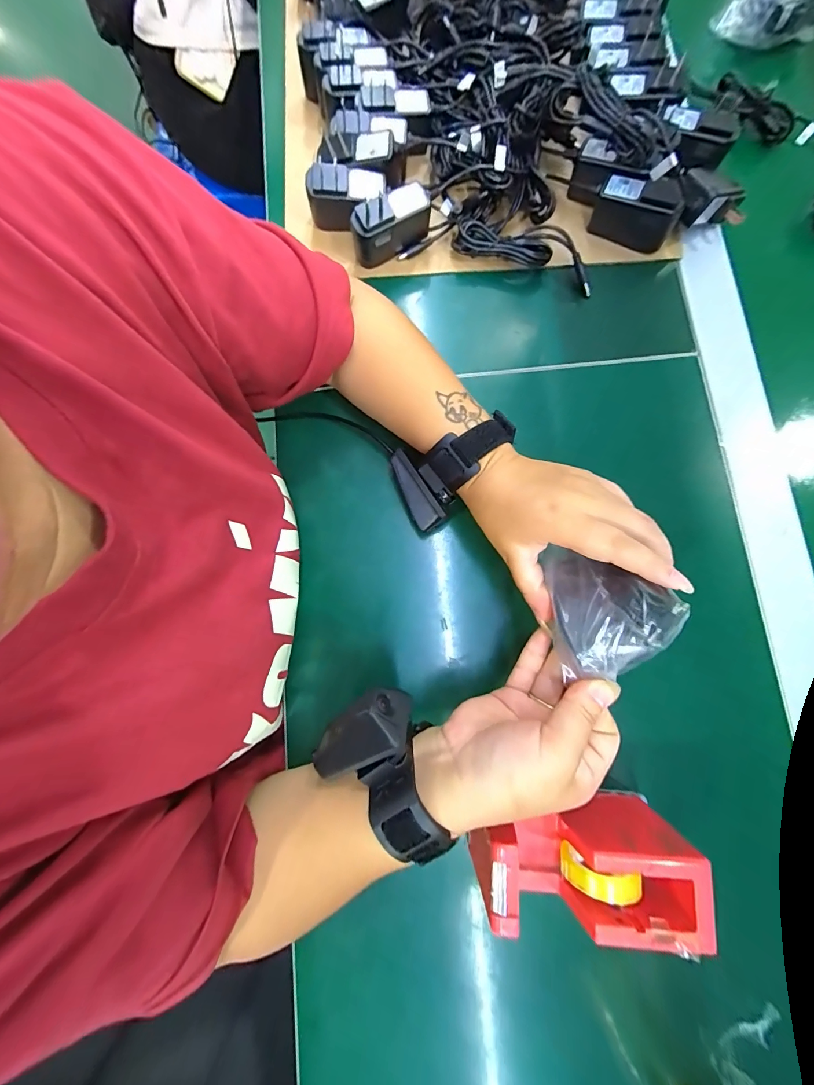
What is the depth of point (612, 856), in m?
0.22
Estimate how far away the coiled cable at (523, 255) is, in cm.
35.9
